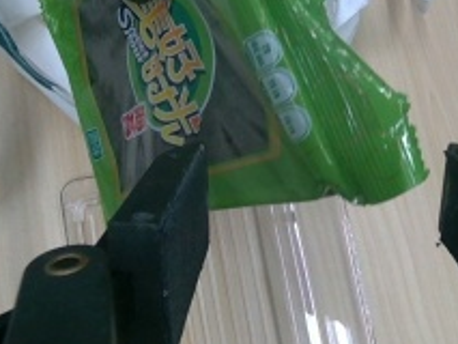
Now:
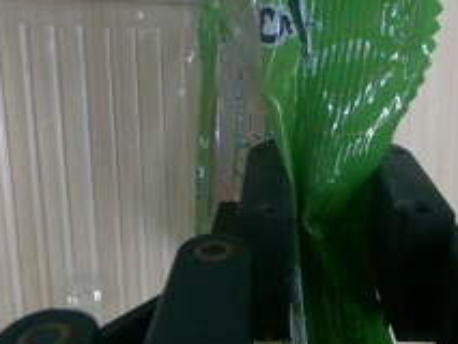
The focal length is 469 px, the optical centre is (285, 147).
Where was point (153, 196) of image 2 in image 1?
[254, 295]
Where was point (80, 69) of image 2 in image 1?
hidden
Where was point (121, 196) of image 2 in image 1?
[235, 297]
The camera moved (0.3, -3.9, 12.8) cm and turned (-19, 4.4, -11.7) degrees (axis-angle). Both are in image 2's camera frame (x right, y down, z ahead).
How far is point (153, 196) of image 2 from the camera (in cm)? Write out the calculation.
Match in image 1: (254, 295)
Lens distortion: small
With the camera's turn undone = (254, 295) rotated by (19, -4.4, 11.7) degrees = (207, 124)
Disparity in y = 124 - 196 = -72 px
Pixels from centre = 124 - 147 = -23 px
Depth = (focal length * move down - pixels from centre * move ahead) / disparity = (469 * (-3.9) - (-23) * 12.8) / (-72) = (-1829.1 - (-294.4)) / (-72) = -1534.7 / (-72) = 21.3 cm
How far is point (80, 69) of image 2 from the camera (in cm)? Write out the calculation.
Match in image 1: hidden, so can't triangulate
Estimated depth ~ 19.1 cm
